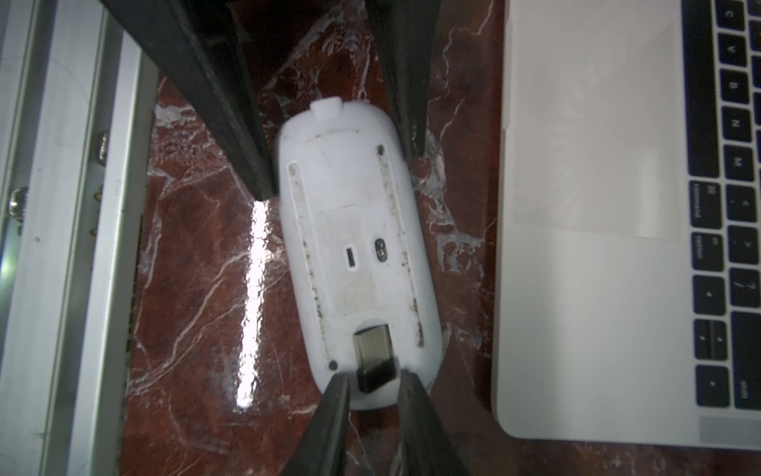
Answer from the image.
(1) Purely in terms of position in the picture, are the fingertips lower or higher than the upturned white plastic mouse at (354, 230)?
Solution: In the picture, the fingertips appear lower than the upturned white plastic mouse at (354, 230).
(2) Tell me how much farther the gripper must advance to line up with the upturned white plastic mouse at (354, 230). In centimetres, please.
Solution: Close to 2.6 centimetres.
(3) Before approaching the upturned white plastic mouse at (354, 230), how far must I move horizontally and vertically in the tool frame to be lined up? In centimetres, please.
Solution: Move 0.8 centimetres left and 4.5 centimetres up.
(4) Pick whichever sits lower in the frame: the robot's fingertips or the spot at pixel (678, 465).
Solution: The spot at pixel (678, 465) is lower in the frame.
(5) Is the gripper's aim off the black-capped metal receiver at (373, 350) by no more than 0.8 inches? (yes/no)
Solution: yes
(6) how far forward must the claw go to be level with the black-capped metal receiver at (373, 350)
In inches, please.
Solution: 0.2 inches from the fingertips.
